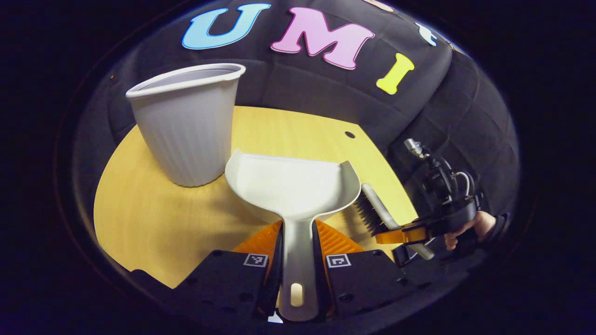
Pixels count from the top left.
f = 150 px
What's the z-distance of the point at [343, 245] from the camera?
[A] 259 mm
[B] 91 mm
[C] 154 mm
B

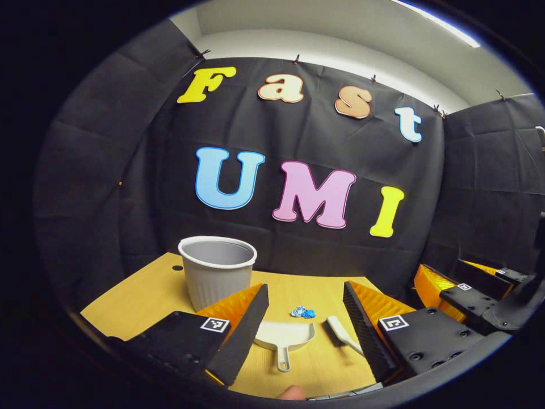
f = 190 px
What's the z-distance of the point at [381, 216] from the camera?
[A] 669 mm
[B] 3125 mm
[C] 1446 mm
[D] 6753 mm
A

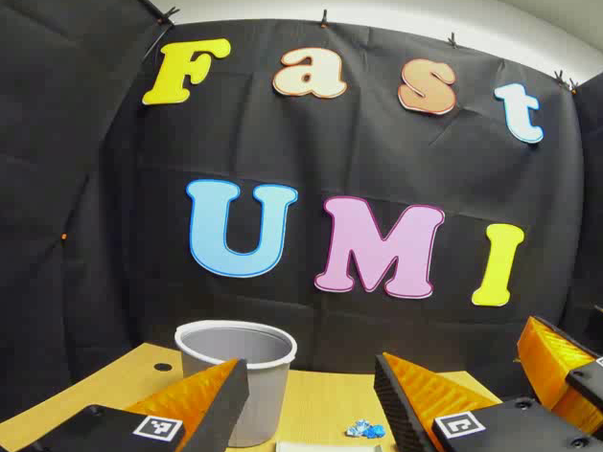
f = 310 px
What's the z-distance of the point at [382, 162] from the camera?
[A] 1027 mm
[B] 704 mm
B

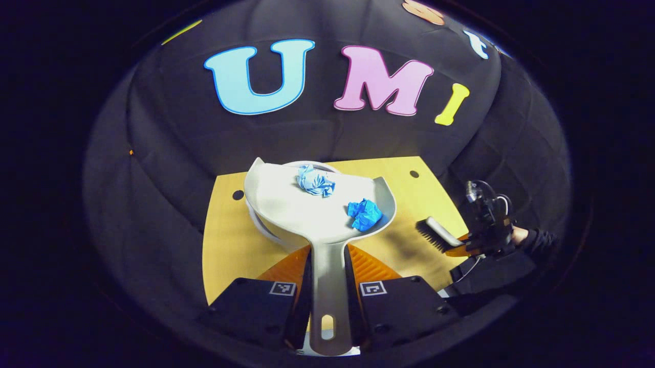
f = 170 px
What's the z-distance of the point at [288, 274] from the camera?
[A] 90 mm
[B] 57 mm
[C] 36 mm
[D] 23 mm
A

